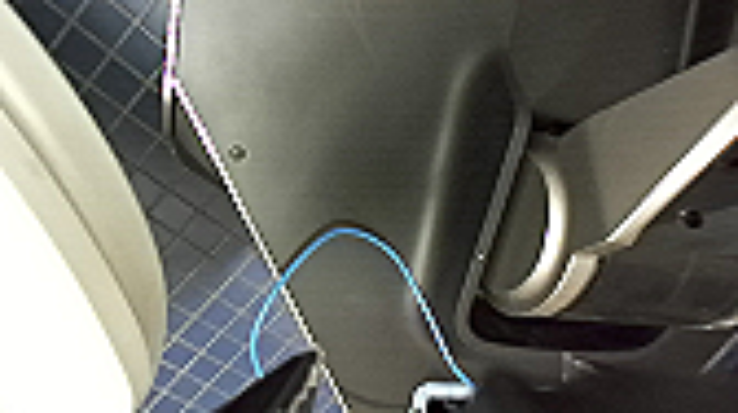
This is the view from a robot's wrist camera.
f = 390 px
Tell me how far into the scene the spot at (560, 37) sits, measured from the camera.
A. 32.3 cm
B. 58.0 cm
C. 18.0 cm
A
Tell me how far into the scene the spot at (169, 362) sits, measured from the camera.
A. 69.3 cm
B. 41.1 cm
A
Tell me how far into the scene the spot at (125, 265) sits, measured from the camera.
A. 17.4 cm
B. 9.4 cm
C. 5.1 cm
A
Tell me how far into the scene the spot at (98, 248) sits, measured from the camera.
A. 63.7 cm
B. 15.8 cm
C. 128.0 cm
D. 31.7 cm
B
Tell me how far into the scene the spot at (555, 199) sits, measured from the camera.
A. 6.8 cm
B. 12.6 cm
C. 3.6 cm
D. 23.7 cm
D
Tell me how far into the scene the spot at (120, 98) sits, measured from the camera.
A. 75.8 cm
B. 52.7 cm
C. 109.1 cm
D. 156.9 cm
B
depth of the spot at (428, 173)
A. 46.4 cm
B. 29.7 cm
B
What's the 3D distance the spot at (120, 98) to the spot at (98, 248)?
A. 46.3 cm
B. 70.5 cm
A
